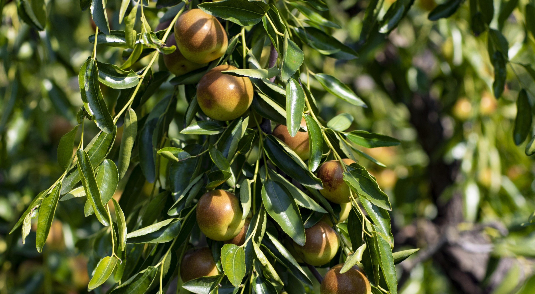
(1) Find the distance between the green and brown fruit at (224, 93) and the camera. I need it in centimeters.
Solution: Around 36.4 cm.
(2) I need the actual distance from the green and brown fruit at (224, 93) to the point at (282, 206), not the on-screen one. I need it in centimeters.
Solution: Around 7.9 cm.
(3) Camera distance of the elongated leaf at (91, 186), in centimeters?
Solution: Around 33.3 cm.
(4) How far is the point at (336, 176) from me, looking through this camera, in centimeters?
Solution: Around 36.7 cm.
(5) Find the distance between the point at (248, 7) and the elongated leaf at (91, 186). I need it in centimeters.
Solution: Around 14.5 cm.
